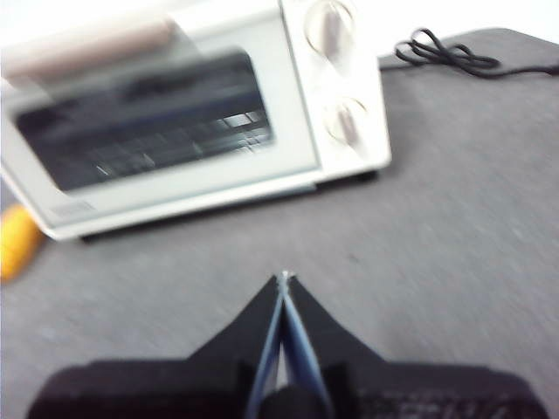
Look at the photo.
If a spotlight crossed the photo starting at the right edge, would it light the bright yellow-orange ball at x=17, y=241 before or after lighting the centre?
After
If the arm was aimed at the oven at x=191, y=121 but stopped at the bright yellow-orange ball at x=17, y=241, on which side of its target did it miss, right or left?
Left
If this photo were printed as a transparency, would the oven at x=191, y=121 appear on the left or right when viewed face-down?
Right
